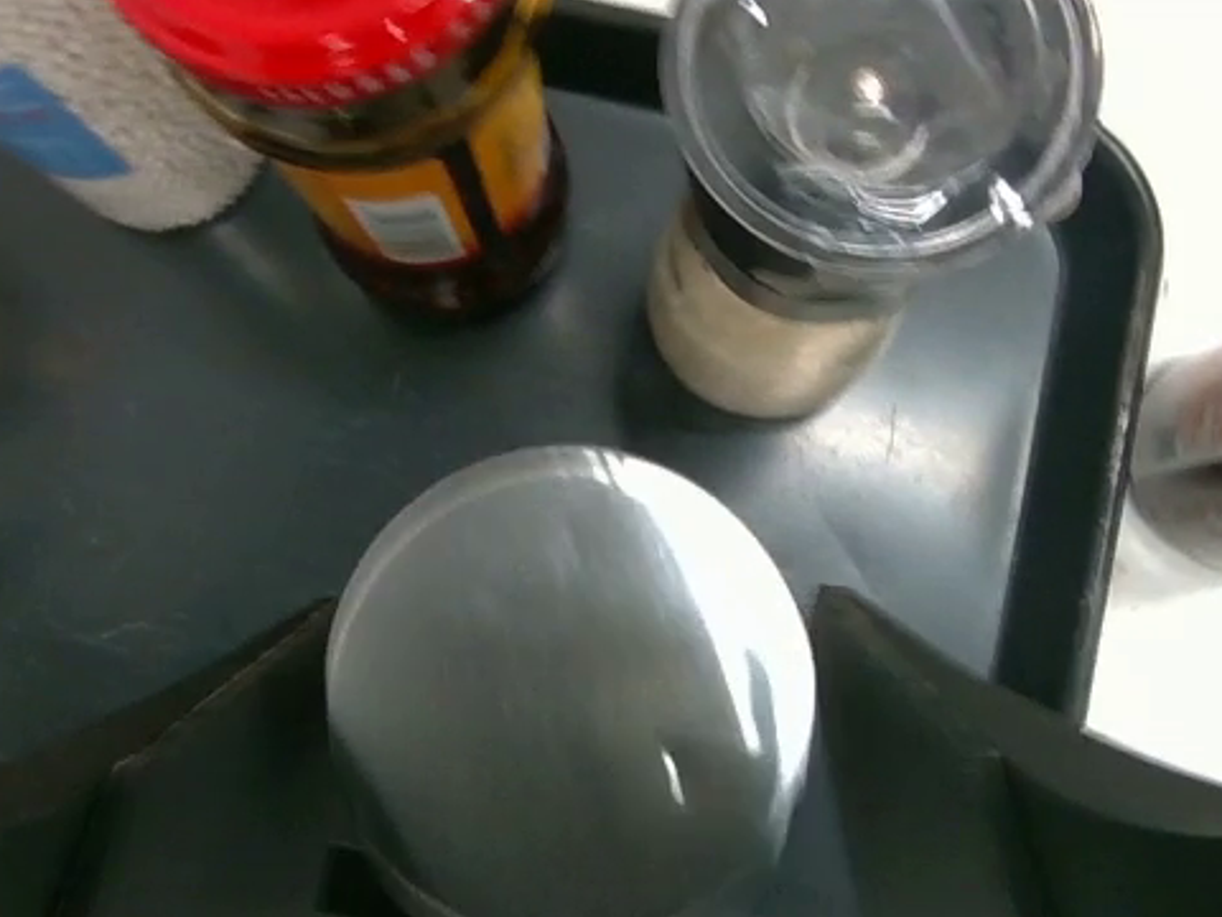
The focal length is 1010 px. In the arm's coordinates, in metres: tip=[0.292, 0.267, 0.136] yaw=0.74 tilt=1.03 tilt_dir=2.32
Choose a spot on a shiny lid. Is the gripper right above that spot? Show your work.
Shiny lid: pixel (882, 67)
Spot straight below the gripper: (584, 614)
Gap right in the image ~ 0.044 m
Gap up in the image ~ 0.075 m
Image right, in the arm's axes = (cos(yaw), sin(yaw)) = (cos(0.74), sin(0.74)) = (0.738, 0.674)
Image up, in the arm's axes = (-sin(yaw), cos(yaw)) = (-0.674, 0.738)
Move = gap right * image right + gap up * image up = 0.044 * (0.738, 0.674) + 0.075 * (-0.674, 0.738) = (-0.018, 0.085) m
New position = tip + move = (0.292, 0.267) + (-0.018, 0.085) = (0.274, 0.352) m
Length of the move = sqrt((-0.018)**2 + 0.085**2) = 0.087 m
Lined up (within 0.02 m)? 0.087 >= 0.02, so no
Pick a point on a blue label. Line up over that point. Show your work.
Blue label: pixel (6, 100)
Spot straight below the gripper: (584, 614)
Gap right in the image ~ -0.117 m
Gap up in the image ~ 0.104 m
Image right, in the arm's axes = (cos(yaw), sin(yaw)) = (cos(0.74), sin(0.74)) = (0.738, 0.674)
Image up, in the arm's axes = (-sin(yaw), cos(yaw)) = (-0.674, 0.738)
Move = gap right * image right + gap up * image up = -0.117 * (0.738, 0.674) + 0.104 * (-0.674, 0.738) = (-0.156, -0.002) m
New position = tip + move = (0.292, 0.267) + (-0.156, -0.002) = (0.136, 0.265) m
Length of the move = sqrt((-0.156)**2 + (-0.002)**2) = 0.156 m
Already lined up (within 0.02 m)? 0.156 >= 0.02, so no
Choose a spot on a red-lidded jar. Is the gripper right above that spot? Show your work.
Red-lidded jar: pixel (344, 11)
Spot straight below the gripper: (584, 614)
Gap right in the image ~ -0.031 m
Gap up in the image ~ 0.083 m
Image right, in the arm's axes = (cos(yaw), sin(yaw)) = (cos(0.74), sin(0.74)) = (0.738, 0.674)
Image up, in the arm's axes = (-sin(yaw), cos(yaw)) = (-0.674, 0.738)
Move = gap right * image right + gap up * image up = -0.031 * (0.738, 0.674) + 0.083 * (-0.674, 0.738) = (-0.079, 0.040) m
New position = tip + move = (0.292, 0.267) + (-0.079, 0.040) = (0.213, 0.307) m
Length of the move = sqrt((-0.079)**2 + 0.040**2) = 0.089 m
Lined up (within 0.02 m)? 0.089 >= 0.02, so no
